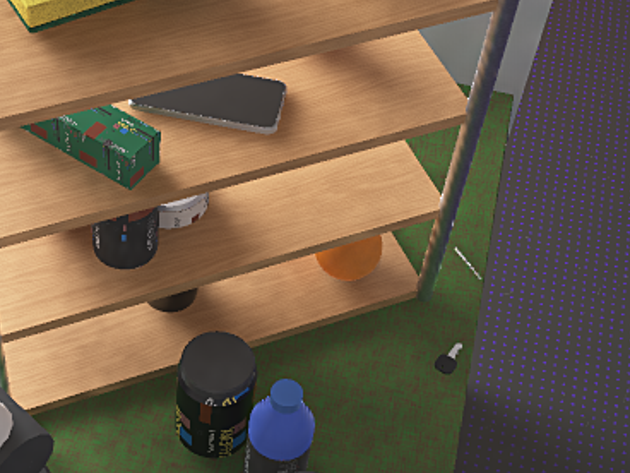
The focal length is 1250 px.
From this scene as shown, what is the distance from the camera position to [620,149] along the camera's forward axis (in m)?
2.637

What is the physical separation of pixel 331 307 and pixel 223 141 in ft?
1.031

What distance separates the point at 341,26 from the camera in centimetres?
107.7

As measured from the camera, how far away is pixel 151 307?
4.559ft

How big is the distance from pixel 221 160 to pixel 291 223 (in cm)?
16.9

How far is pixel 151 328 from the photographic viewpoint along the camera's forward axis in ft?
4.501

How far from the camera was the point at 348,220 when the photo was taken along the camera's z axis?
4.312 feet

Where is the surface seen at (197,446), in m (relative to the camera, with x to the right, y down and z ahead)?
(-0.120, 0.216, 1.273)

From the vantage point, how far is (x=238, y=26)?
3.493ft

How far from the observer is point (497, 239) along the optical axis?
96.32 inches

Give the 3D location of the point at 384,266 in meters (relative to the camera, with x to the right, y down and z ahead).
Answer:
(0.080, 0.035, 1.463)

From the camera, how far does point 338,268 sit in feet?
4.595

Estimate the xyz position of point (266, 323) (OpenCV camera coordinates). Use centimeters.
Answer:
(-5.5, 9.7, 139.3)

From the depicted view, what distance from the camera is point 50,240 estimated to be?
4.120 feet
